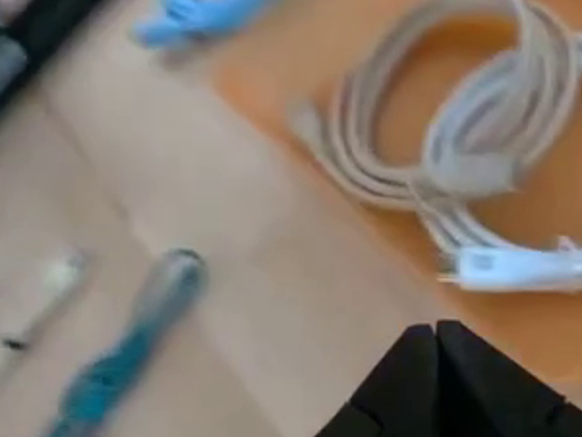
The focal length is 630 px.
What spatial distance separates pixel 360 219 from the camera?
34.4 cm

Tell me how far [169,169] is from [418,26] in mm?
191

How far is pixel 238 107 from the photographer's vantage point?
43.1 cm

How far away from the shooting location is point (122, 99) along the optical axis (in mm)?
499

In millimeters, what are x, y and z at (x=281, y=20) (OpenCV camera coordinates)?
(-5, -138, 445)

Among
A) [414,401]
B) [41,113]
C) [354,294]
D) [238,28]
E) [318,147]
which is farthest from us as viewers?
[41,113]

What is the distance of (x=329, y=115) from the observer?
0.386 meters

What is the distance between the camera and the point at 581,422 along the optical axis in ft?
0.211

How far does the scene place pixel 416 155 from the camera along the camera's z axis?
341 mm

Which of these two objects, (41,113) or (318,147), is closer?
(318,147)

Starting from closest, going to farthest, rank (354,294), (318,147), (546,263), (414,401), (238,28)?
1. (414,401)
2. (546,263)
3. (354,294)
4. (318,147)
5. (238,28)

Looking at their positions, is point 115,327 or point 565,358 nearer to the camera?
point 565,358

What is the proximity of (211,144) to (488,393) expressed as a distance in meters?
0.371

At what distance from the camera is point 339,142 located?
1.198ft

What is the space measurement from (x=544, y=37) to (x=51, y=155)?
379 millimetres

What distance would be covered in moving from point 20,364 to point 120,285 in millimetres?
90

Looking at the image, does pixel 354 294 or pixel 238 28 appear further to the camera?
pixel 238 28

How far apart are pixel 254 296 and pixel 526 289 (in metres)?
0.159

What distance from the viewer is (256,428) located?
325mm

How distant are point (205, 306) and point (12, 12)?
38.5 cm

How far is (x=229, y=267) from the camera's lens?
0.379 m

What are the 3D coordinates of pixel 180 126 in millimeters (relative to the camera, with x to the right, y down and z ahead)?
(-75, -64, 453)

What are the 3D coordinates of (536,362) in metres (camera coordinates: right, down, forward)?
(0.109, 0.064, 0.265)
